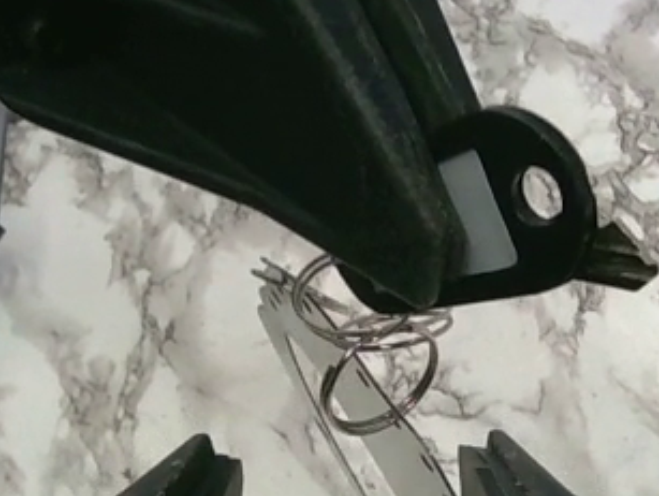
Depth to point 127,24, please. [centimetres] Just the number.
12

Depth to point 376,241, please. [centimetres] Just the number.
10

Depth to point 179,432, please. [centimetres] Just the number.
38

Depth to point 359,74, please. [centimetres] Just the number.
10

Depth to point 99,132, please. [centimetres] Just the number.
12

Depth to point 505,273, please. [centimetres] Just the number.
10

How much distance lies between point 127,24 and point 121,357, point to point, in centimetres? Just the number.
33

